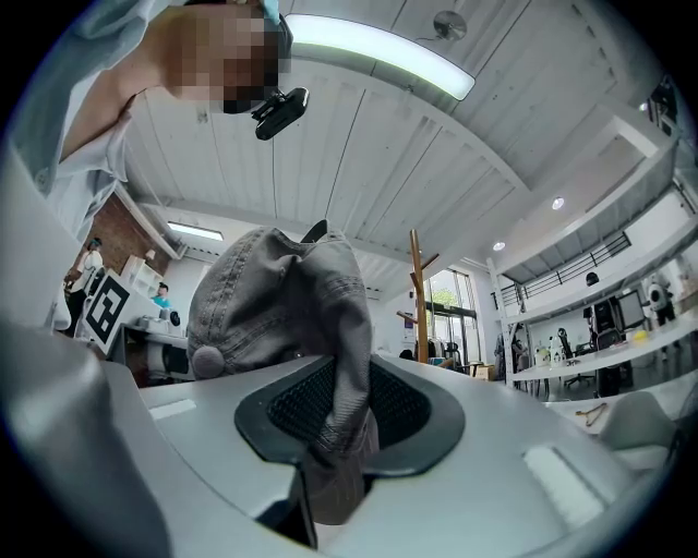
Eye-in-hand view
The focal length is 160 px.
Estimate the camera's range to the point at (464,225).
Depth: 80.1 in.

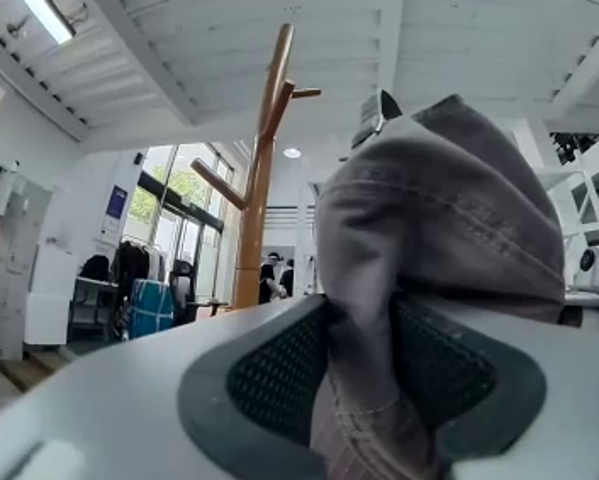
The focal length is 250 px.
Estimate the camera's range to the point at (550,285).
Depth: 3.4 in.

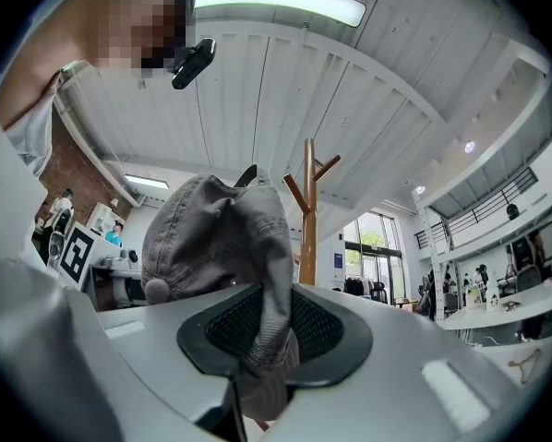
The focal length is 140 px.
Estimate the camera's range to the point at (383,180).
Depth: 68.5 in.

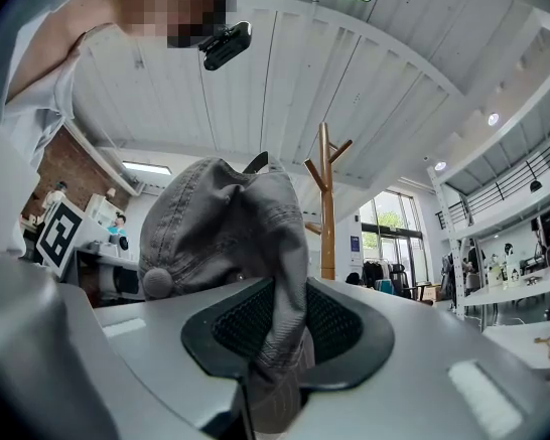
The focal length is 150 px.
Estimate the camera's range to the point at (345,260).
Depth: 146.4 in.

